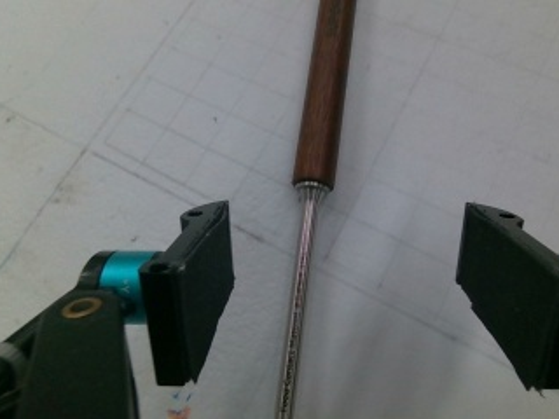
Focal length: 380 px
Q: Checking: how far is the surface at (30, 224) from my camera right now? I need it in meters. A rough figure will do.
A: 0.18 m
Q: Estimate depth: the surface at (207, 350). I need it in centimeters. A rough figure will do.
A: 8 cm
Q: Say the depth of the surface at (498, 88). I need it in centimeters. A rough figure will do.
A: 16 cm
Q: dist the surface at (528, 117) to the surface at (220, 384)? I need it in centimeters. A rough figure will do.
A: 17 cm
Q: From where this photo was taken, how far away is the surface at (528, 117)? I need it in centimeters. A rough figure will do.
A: 16 cm
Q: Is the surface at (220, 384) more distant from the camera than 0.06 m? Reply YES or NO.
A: YES
